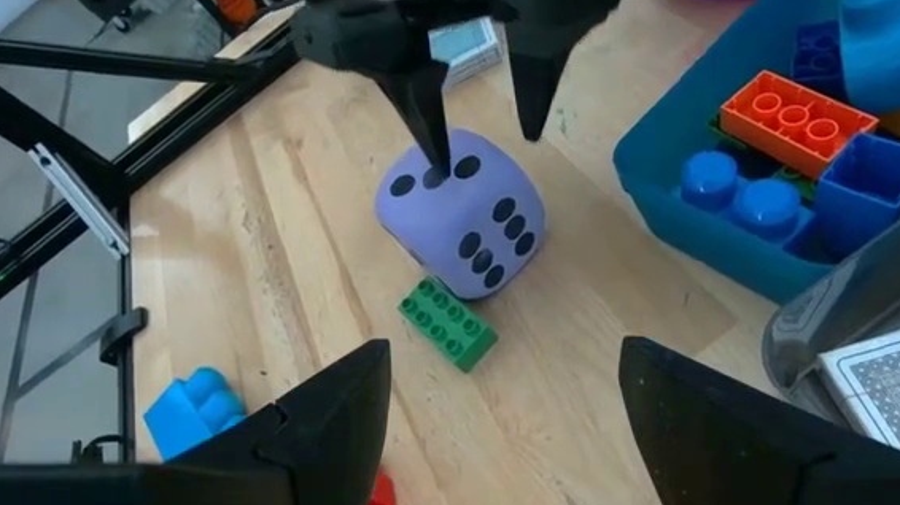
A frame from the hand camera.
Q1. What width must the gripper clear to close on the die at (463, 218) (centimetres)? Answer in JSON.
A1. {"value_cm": 10.3}

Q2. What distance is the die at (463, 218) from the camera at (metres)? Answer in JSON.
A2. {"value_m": 0.288}

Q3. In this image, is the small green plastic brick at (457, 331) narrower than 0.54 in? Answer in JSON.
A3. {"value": false}

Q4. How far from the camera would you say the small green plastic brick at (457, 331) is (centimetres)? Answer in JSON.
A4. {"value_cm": 31.9}

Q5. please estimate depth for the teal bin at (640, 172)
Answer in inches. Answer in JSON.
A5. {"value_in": 11.3}

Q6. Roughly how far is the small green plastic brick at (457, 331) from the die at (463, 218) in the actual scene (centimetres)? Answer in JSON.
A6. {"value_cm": 7.4}

